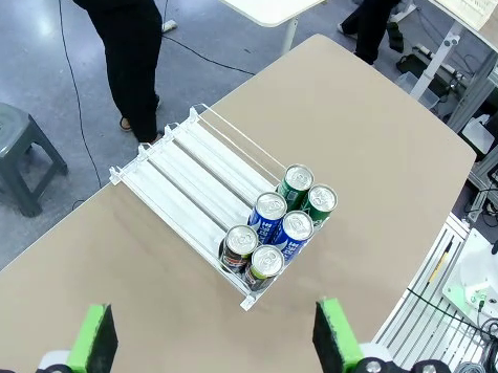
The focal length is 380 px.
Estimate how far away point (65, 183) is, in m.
1.749
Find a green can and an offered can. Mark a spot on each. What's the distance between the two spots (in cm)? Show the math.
Green can: at (299, 178), depth: about 63.1 cm
Offered can: at (268, 212), depth: about 59.8 cm
Difference across the image: about 7.9 cm
Depth difference = 63.1 - 59.8 = 3.3 cm
Total distance = sqrt(difference across the image^2 + depth difference^2) = sqrt(7.9^2 + 3.3^2) = 8.6 cm
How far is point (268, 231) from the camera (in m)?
0.624
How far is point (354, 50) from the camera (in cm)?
240.4
